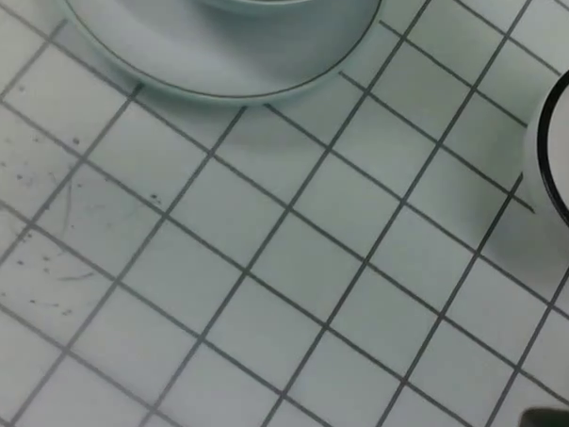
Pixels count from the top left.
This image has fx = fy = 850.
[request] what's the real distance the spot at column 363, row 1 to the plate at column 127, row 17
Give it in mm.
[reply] Roughly 125 mm
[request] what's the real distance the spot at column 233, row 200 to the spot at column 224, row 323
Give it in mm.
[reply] Roughly 63 mm
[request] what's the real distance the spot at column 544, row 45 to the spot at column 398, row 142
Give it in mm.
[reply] Roughly 114 mm
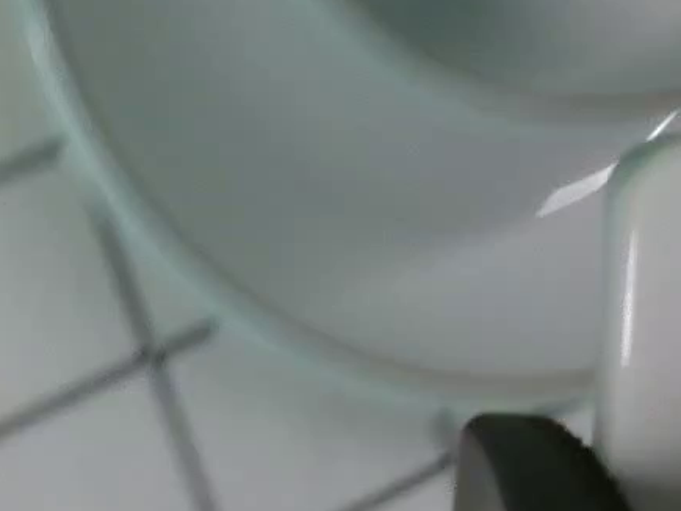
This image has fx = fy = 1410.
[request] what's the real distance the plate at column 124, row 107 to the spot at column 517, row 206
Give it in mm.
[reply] Roughly 76 mm
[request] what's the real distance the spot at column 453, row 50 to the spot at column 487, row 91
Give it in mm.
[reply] Roughly 10 mm
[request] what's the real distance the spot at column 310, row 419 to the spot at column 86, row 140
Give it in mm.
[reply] Roughly 66 mm
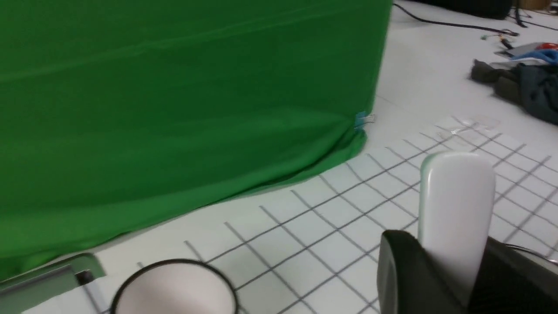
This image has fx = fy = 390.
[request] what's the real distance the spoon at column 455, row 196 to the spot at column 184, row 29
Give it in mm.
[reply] Roughly 280 mm
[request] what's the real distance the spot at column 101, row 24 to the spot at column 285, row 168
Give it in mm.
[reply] Roughly 257 mm
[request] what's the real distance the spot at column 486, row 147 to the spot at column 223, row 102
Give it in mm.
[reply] Roughly 464 mm
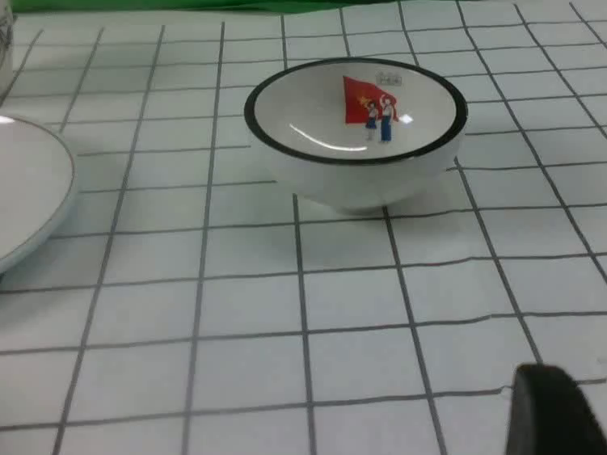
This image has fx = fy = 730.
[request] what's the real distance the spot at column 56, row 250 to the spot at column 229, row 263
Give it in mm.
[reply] Roughly 88 mm
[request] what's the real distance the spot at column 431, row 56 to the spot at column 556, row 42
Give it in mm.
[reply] Roughly 101 mm
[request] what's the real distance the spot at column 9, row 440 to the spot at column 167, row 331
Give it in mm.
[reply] Roughly 74 mm
